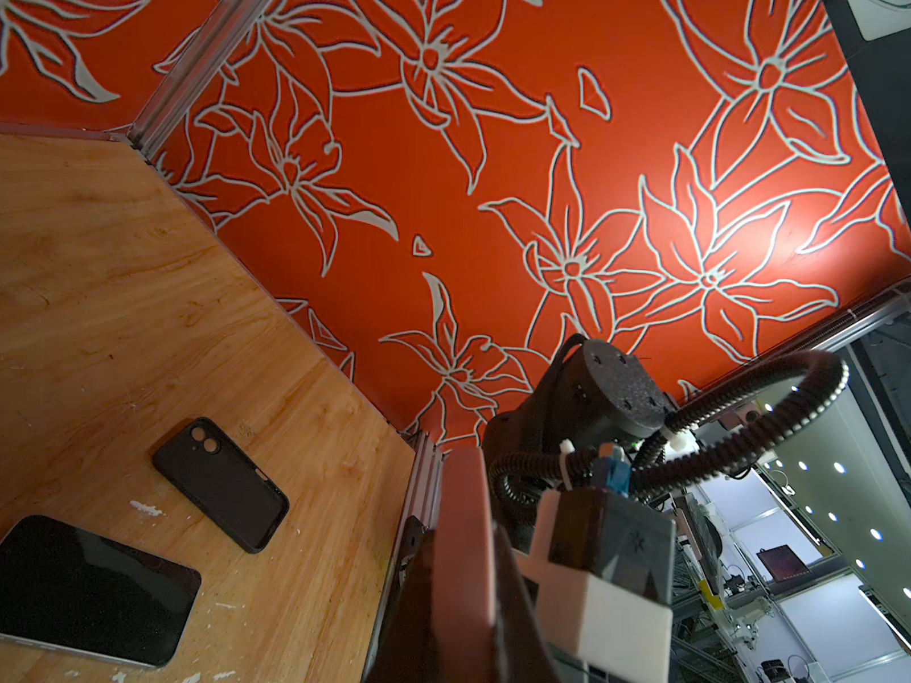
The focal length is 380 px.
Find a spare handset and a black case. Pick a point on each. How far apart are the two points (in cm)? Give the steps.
Spare handset: at (77, 592), depth ≈ 29.5 cm
Black case: at (222, 482), depth ≈ 43.3 cm
Offset across the image ≈ 4.0 cm
Depth offset = 43.3 - 29.5 = 13.8 cm
Straight-line distance = √(offset across the image² + depth offset²) = √(4.0² + 13.8²) = 14.4 cm
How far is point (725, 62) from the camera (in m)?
0.581
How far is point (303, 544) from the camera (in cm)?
47.7
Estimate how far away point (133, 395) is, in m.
0.413
